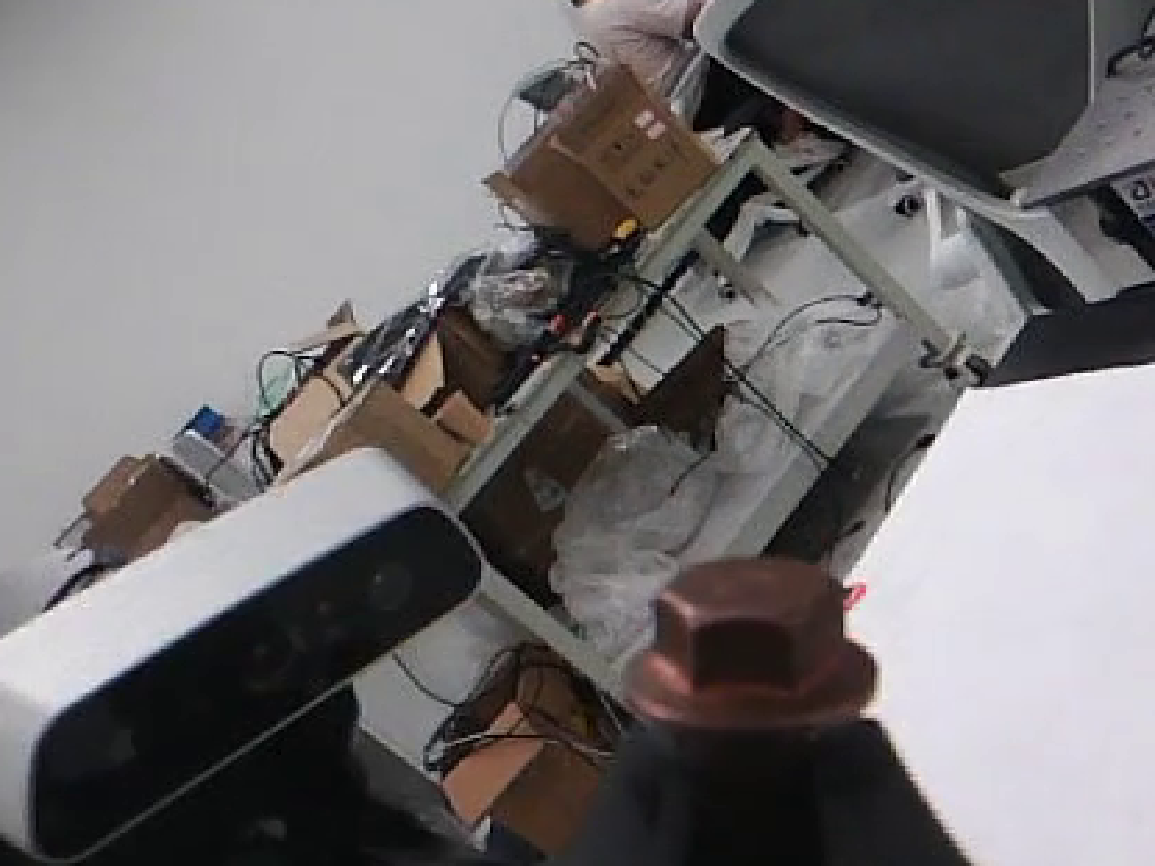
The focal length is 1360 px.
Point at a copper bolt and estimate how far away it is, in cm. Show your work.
Location: (747, 652)
Endpoints: (752, 561), (752, 725)
Size in pixels = 725 - 561 = 164 px
Real size: about 1.3 cm
Depth = focal length * real size / size in pixels = 1360 * 1.3 / 164 = 10.8 cm
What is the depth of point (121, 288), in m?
3.787
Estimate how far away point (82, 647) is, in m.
0.204
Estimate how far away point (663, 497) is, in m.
3.023
